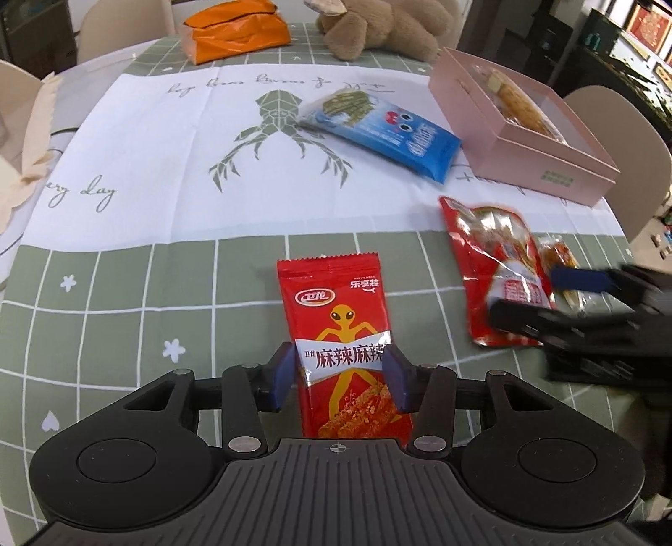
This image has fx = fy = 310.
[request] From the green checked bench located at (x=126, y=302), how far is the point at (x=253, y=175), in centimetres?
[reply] 13.5 centimetres
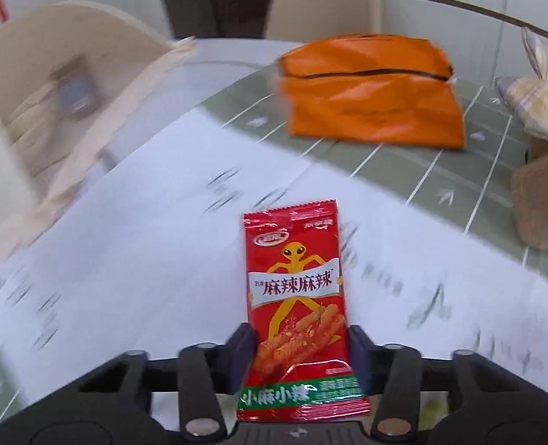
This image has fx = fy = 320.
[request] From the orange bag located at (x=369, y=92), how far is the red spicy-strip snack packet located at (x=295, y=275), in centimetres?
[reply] 15.9 centimetres
